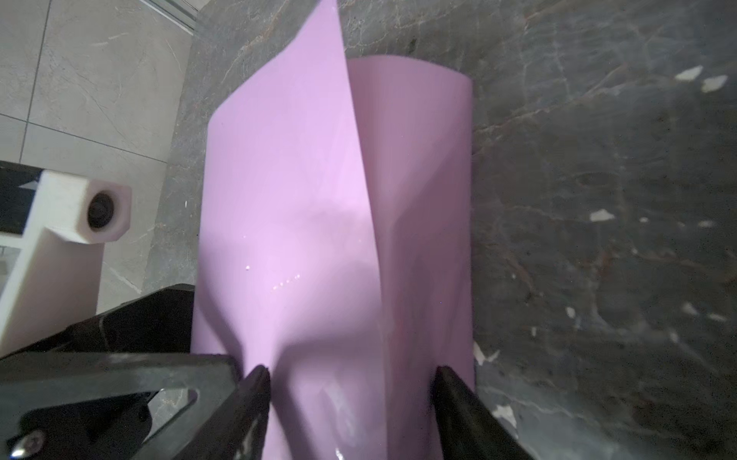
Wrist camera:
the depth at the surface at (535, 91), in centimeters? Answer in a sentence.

From the viewpoint of this photo, the surface at (535, 91) is 12.4 centimeters away.

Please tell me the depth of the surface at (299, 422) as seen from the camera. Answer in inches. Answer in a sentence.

The camera sees the surface at (299, 422) at a depth of 3.5 inches.

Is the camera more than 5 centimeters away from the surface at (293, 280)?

yep

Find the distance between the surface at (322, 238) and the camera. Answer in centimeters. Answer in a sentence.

Seen from the camera, the surface at (322, 238) lies at a depth of 8.2 centimeters.

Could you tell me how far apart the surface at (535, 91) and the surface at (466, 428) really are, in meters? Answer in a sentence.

A straight line from the surface at (535, 91) to the surface at (466, 428) would be 0.138 meters long.

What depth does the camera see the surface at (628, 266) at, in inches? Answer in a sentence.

The distance from the camera to the surface at (628, 266) is 3.9 inches.

